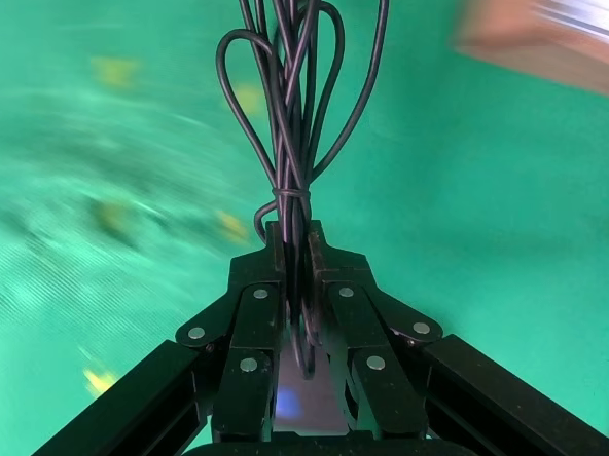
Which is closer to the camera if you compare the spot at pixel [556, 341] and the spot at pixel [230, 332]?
the spot at pixel [230, 332]
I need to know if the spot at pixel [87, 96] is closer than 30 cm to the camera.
yes
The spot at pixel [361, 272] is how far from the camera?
roughly 12.7 cm
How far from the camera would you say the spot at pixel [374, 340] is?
roughly 9.7 cm
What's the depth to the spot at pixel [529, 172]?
roughly 26.2 cm
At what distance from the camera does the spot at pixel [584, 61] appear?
roughly 24.9 cm
